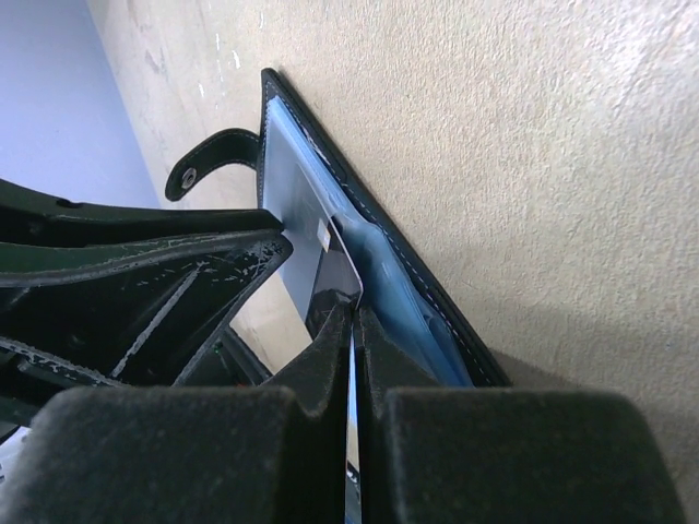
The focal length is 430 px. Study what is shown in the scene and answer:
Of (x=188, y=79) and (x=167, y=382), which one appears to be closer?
(x=167, y=382)

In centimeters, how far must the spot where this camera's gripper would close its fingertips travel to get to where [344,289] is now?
0.9

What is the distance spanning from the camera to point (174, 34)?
0.833 feet

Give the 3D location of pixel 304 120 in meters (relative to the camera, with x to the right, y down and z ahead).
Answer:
(-0.018, -0.050, 0.145)

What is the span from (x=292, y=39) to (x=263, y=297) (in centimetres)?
18.6

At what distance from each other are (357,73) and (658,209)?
0.270 feet

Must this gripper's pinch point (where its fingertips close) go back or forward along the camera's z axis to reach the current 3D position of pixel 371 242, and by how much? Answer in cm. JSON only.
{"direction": "back", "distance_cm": 2.1}

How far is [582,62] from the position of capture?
6.7 centimetres

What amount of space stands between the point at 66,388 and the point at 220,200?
0.182 metres

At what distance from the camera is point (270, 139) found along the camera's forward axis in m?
0.165

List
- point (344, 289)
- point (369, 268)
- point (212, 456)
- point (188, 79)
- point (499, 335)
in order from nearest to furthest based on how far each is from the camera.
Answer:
point (212, 456) → point (499, 335) → point (369, 268) → point (344, 289) → point (188, 79)

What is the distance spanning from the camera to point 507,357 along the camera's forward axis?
107 millimetres

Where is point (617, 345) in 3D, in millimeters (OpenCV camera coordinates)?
(49, 15, 79)

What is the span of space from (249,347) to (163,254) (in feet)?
0.953

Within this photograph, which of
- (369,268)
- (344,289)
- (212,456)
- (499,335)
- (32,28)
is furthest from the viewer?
(32,28)

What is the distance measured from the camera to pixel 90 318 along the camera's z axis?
14.5cm

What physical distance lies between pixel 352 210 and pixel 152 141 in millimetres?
423

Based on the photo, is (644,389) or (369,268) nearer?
(644,389)

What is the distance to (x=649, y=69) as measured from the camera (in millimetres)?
60

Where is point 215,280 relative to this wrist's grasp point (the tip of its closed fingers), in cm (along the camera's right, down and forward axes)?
(-5.2, -1.1, 1.3)

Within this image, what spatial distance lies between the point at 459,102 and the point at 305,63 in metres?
0.069

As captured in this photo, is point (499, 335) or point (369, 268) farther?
point (369, 268)

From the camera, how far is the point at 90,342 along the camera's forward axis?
14.8 centimetres

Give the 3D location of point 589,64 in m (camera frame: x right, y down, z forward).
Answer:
(0.036, -0.032, 0.066)

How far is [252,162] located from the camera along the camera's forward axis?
197mm

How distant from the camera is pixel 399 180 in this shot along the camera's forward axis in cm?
11.9

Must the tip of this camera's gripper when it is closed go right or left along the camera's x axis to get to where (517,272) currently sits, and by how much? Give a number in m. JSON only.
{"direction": "right", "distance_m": 0.036}
